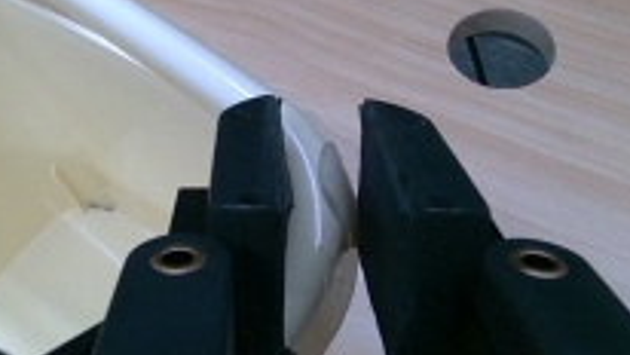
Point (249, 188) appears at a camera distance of 3.0 in.
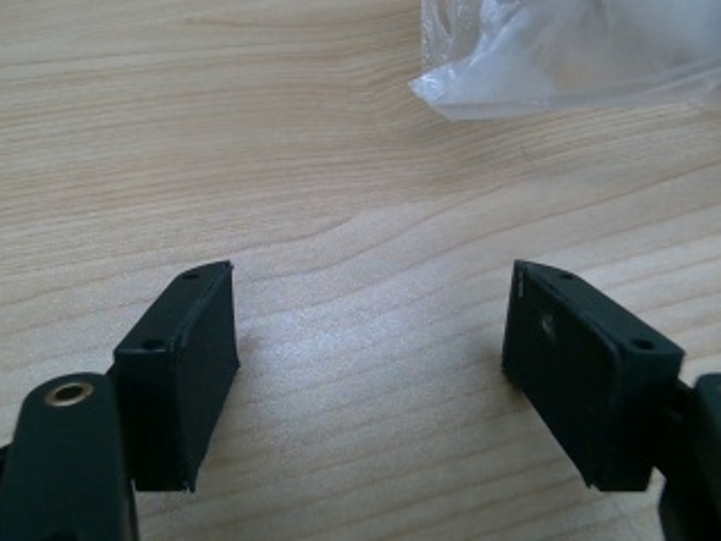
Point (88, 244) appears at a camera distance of 4.7 in.
